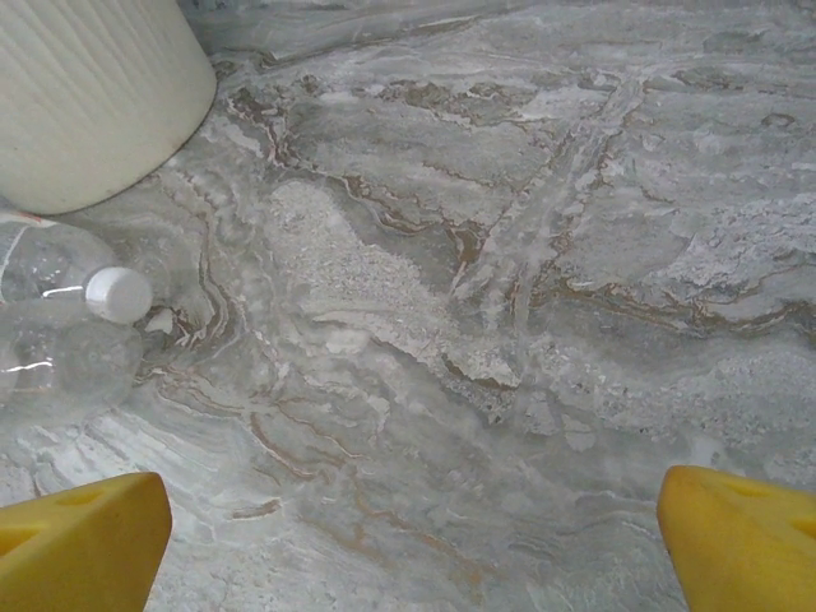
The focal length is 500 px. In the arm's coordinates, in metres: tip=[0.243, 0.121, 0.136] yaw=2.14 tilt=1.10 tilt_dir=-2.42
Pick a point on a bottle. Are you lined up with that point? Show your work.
Bottle: pixel (58, 360)
Where the gripper would land, going straight down: (507, 579)
Error right in the picture ≈ -0.202 m
Error up in the picture ≈ 0.101 m
Picture right, in the arm's axes = (cos(yaw), sin(yaw)) = (cos(2.14), sin(2.14)) = (-0.539, 0.842)
Picture up, in the arm's axes = (-sin(yaw), cos(yaw)) = (-0.842, -0.539)
Move = error right * picture right + error up * picture up = -0.202 * (-0.539, 0.842) + 0.101 * (-0.842, -0.539) = (0.024, -0.225) m
Goal = tip + move = (0.243, 0.121) + (0.024, -0.225) = (0.267, -0.104) m
Length of the move = sqrt(0.024^2 + (-0.225)^2) = 0.226 m
Lined up (within 0.02 m)? 0.226 >= 0.02, so no
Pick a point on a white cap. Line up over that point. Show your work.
White cap: pixel (117, 292)
Where the gripper would land, going straight down: (507, 579)
Error right in the picture ≈ -0.192 m
Error up in the picture ≈ 0.147 m
Picture right, in the arm's axes = (cos(yaw), sin(yaw)) = (cos(2.14), sin(2.14)) = (-0.539, 0.842)
Picture up, in the arm's axes = (-sin(yaw), cos(yaw)) = (-0.842, -0.539)
Move = error right * picture right + error up * picture up = -0.192 * (-0.539, 0.842) + 0.147 * (-0.842, -0.539) = (-0.020, -0.241) m
Goal = tip + move = (0.243, 0.121) + (-0.020, -0.241) = (0.223, -0.120) m
Length of the move = sqrt((-0.020)^2 + (-0.241)^2) = 0.242 m
Lined up to begin with (within 0.02 m)? 0.242 >= 0.02, so no
